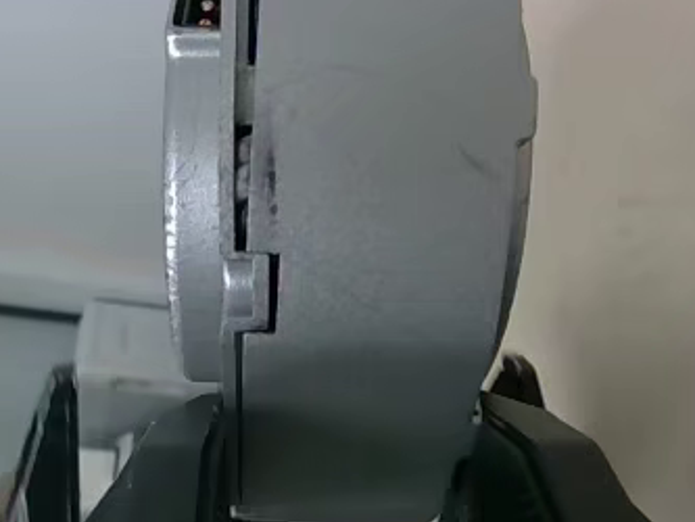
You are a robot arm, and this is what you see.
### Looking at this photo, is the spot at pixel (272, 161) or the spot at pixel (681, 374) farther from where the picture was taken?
The spot at pixel (681, 374).

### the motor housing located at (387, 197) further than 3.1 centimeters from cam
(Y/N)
Y.

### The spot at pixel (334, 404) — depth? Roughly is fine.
Approximately 8 centimeters.

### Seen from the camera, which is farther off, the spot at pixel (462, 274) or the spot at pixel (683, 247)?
The spot at pixel (683, 247).

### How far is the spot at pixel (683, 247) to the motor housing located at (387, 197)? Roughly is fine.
Approximately 17 centimeters.

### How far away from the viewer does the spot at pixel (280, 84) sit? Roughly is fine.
Approximately 8 centimeters.

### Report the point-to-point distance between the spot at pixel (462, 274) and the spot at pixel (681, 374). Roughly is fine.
Approximately 16 centimeters.

